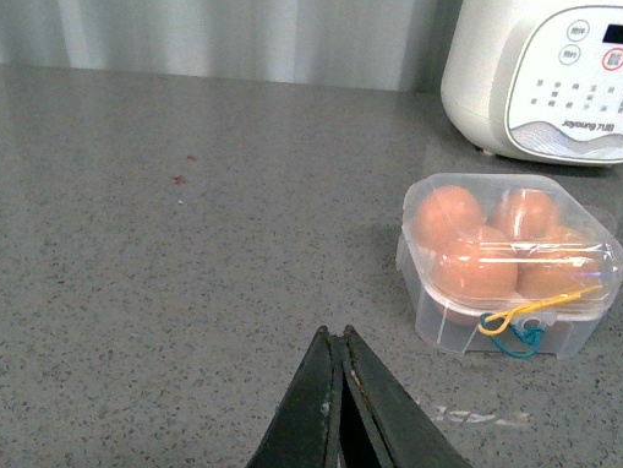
Depth reading at pixel (278, 300)?
[A] 29 centimetres [B] 6 centimetres [C] 13 centimetres
Answer: A
Of the two, pixel (97, 178) and pixel (459, 64), which one is farther back?
[A] pixel (97, 178) [B] pixel (459, 64)
Answer: B
In this picture, how far from the camera is pixel (102, 266)?
[A] 15 centimetres [B] 62 centimetres [C] 30 centimetres
Answer: C
